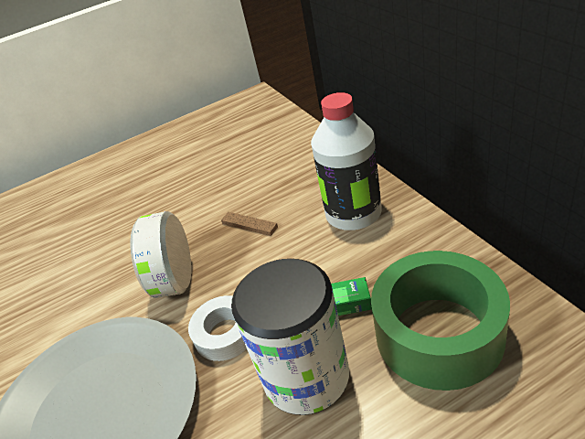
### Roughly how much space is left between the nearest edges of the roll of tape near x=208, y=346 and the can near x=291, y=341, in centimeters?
2.8cm.

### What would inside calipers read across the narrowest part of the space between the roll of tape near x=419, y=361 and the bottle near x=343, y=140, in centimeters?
10.2cm.

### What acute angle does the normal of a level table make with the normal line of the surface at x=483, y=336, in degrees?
0°.

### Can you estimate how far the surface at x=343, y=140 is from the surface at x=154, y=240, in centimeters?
20.4cm.

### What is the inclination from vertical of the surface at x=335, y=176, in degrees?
0°.

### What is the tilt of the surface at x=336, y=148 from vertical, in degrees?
34°.

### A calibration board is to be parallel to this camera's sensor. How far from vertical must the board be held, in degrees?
40°.

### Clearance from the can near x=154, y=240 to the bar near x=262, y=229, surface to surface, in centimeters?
5.9cm.

